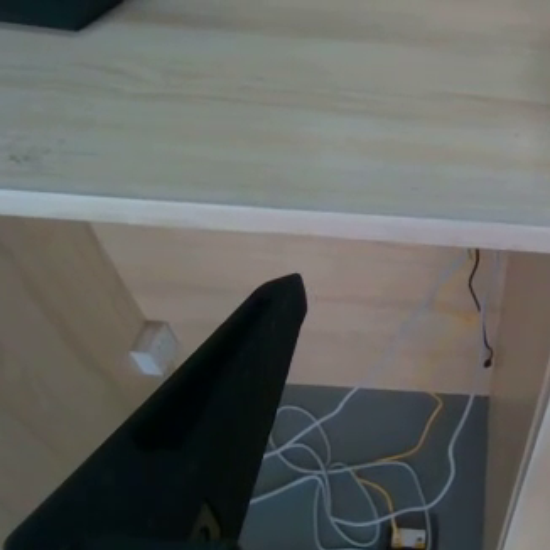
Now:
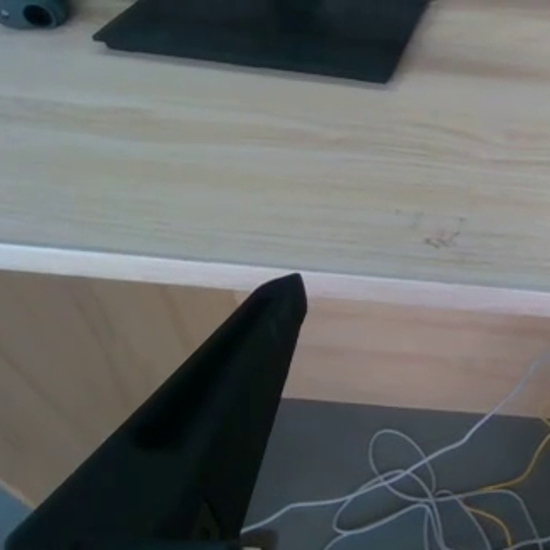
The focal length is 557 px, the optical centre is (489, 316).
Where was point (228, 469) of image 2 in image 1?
on the gripper
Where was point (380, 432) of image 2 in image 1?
[281, 409]
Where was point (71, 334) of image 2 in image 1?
out of view
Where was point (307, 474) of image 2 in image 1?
hidden
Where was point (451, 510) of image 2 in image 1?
[342, 482]
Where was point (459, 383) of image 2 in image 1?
[352, 358]
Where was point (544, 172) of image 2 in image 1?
[173, 103]
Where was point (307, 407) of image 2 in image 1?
hidden
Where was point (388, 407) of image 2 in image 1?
[292, 384]
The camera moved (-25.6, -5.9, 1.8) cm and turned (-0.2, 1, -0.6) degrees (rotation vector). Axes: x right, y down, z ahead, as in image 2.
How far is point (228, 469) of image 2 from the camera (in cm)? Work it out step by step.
Match in image 1: it moves with the camera, so can't triangulate
Depth ~ 8.9 cm
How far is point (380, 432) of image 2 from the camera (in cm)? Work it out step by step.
Match in image 1: (281, 409)
Lens distortion: small
With the camera's turn undone = (281, 409) rotated by (0.2, -1, 0.6) degrees = (269, 405)
Disparity in x = 269 - 380 = -111 px
Pixels from centre = 269 - 489 = -220 px
Depth = (focal length * move right - pixels from centre * move ahead) / disparity = (557 * (-25.6) - (-220) * 1.8) / (-111) = (-14259.2 - (-396)) / (-111) = -13863.2 / (-111) = 124.9 cm
